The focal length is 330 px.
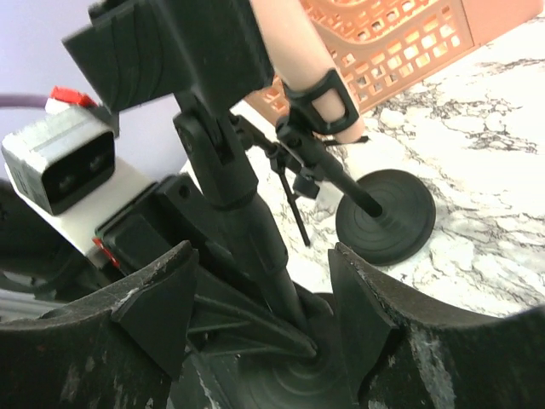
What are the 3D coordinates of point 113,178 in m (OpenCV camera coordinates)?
(-0.093, -0.016, 0.191)

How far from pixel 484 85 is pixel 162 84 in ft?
1.24

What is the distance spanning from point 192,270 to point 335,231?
29.6 cm

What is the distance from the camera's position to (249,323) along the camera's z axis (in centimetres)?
18.0

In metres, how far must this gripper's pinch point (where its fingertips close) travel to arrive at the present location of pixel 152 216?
0.08

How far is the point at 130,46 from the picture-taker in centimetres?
10.6

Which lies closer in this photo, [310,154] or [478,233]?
[310,154]

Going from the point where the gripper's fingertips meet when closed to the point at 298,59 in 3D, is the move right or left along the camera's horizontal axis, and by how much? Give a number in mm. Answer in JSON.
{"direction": "right", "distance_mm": 19}

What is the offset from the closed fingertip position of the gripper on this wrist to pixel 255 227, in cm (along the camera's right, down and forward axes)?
(-0.3, -1.0, 0.0)

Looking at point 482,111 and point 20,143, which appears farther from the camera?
point 482,111

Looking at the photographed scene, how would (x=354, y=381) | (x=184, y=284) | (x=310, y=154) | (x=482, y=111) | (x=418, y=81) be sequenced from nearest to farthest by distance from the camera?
(x=354, y=381), (x=184, y=284), (x=310, y=154), (x=482, y=111), (x=418, y=81)

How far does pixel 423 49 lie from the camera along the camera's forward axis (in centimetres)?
38.3

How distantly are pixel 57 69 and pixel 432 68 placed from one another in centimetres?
58.8

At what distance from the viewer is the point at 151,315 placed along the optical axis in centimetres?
9.4

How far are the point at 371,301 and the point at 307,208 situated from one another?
0.38 m

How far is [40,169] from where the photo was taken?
0.14 m

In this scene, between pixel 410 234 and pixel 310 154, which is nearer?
pixel 310 154

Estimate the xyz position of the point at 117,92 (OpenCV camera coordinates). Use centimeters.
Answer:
(-5.5, -4.0, 11.5)

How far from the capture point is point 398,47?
37.8cm

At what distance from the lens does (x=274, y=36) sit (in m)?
0.18

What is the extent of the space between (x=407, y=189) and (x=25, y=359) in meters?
0.36

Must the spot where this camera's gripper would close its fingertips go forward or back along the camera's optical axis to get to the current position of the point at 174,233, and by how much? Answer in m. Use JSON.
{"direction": "forward", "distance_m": 0.046}

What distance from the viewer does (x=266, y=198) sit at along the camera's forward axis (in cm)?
51.7

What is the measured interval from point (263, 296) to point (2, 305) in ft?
2.40

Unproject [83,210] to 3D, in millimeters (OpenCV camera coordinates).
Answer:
(-103, 2, 178)

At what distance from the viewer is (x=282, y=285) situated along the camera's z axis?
0.17 m

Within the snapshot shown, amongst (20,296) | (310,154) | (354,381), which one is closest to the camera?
(354,381)
